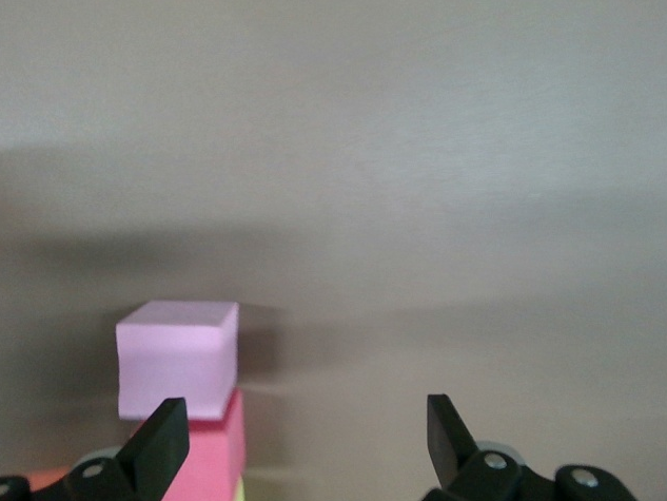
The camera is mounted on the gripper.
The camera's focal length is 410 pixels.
Does the camera see the spot at pixel (203, 404) from a shorter distance than the spot at pixel (450, 466)? Reply YES or NO. Answer: NO
How far away does the spot at pixel (292, 288) sit from the point where this was shot? Answer: Close to 304 mm.
Camera distance of the spot at pixel (121, 137)? Answer: Roughly 284 mm from the viewpoint.
Could you tell me how far apart the spot at pixel (346, 297) and the spot at pixel (645, 194) really are? Answer: ~243 mm
What's the distance from my viewpoint to the spot at pixel (645, 194)? Answer: I'd say 308 mm.
